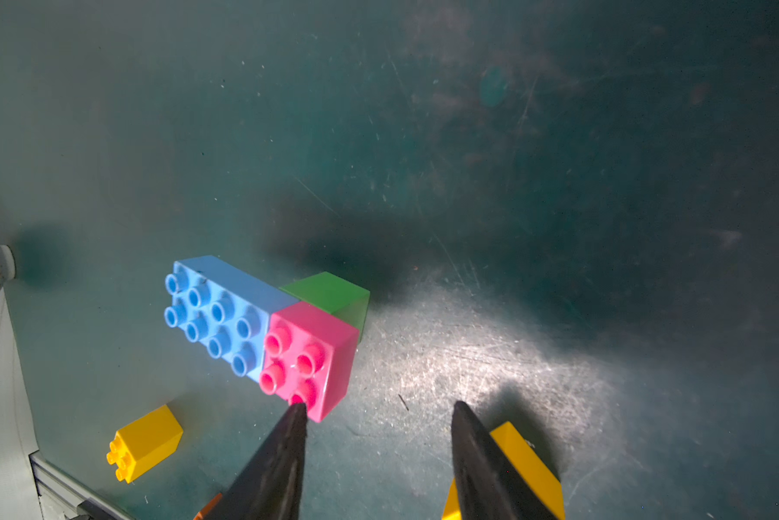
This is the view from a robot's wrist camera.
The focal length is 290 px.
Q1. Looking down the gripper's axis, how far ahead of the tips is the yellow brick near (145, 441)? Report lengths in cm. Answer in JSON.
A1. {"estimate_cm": 10}

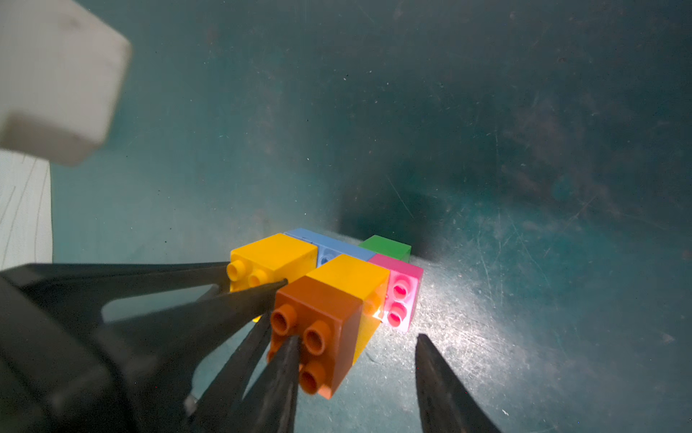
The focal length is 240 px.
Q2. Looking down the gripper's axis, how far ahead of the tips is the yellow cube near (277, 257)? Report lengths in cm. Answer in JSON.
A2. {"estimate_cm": 4}

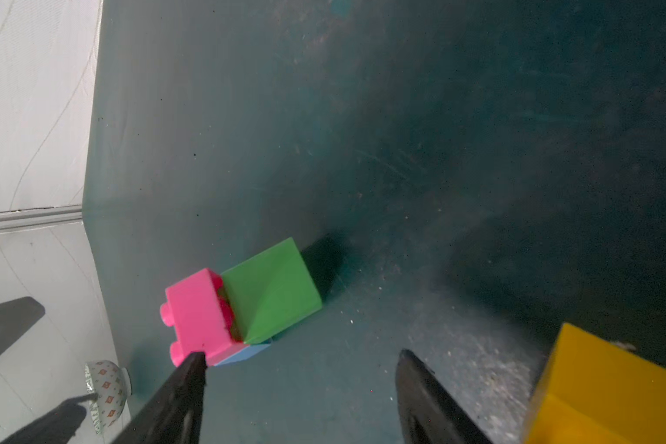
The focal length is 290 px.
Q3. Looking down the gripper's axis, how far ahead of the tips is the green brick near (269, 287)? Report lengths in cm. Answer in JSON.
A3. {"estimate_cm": 4}

